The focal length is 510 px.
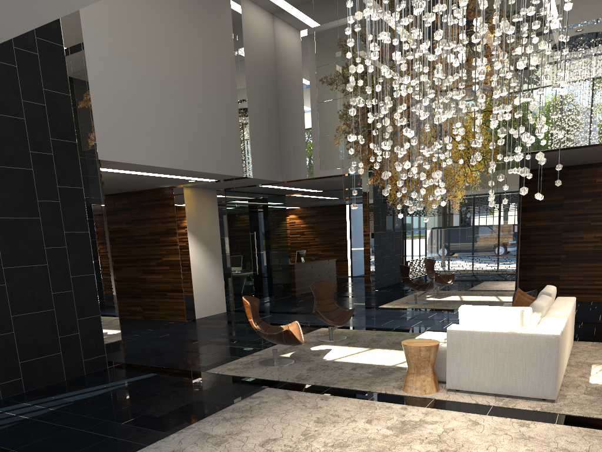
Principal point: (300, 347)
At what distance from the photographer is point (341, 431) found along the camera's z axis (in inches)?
171

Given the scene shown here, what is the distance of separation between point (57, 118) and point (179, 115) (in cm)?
221

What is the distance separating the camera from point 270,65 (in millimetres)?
9970

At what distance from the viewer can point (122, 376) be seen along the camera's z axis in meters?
6.61

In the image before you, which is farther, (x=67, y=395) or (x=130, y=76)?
(x=130, y=76)

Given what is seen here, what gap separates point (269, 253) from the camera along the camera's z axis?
13.5 meters

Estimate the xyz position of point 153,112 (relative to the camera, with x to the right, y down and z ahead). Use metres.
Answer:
(-2.19, -3.49, 7.52)

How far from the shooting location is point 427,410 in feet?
15.5

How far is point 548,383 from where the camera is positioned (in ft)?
15.5

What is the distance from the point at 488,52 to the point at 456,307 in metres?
4.04

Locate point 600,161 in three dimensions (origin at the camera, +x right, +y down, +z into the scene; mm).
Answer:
(5912, -3674, 10005)

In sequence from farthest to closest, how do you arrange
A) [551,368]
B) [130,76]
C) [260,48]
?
[260,48] > [130,76] > [551,368]

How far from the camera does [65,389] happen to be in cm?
611

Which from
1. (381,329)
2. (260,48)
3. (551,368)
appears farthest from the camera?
(260,48)

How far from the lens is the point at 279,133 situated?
1038cm

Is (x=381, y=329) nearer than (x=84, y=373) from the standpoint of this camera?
No

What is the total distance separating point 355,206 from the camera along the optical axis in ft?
10.7

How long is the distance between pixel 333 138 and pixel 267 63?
8.07 ft

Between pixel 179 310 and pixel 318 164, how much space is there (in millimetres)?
4222

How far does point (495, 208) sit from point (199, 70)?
17.8 ft

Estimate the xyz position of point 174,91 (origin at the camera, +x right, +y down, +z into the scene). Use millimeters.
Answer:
(-1963, -3968, 7854)

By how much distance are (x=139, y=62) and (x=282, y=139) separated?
3705 millimetres

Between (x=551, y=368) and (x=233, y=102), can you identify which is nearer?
(x=551, y=368)
